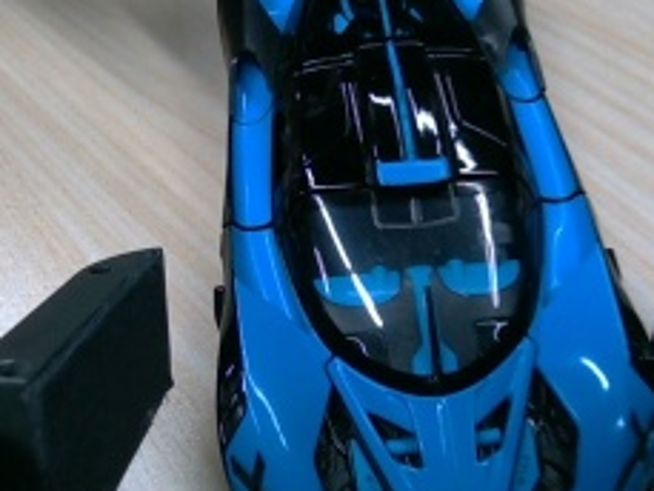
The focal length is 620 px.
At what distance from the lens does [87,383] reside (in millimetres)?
67

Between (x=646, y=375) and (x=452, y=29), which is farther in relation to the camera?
(x=452, y=29)

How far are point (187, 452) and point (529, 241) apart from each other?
7.0cm

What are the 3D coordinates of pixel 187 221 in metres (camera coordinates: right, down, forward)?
(-0.030, -0.005, 0.135)

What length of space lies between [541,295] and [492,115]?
0.03 meters

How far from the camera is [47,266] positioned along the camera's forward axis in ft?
0.43

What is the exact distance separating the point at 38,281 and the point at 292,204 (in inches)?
2.36

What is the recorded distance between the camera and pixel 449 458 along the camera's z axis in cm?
8.9

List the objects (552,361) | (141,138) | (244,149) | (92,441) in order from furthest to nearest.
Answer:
(141,138) → (244,149) → (552,361) → (92,441)

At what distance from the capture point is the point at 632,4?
0.537 ft

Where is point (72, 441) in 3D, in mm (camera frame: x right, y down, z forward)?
(-26, 20, 64)

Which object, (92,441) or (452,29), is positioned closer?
(92,441)

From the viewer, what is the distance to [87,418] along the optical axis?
0.07 meters

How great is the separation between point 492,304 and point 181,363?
0.06 metres

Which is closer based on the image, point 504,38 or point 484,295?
point 484,295

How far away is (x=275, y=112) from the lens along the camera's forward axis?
11.5 cm

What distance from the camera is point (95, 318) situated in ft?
0.23

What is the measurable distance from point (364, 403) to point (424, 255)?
0.03 metres

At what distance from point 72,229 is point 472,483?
9.6 centimetres

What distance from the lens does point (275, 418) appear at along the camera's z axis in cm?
9.0

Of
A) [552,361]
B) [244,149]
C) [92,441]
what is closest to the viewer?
[92,441]

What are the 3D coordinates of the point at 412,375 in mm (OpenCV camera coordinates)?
(13, 19, 93)

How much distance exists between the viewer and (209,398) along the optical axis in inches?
4.57
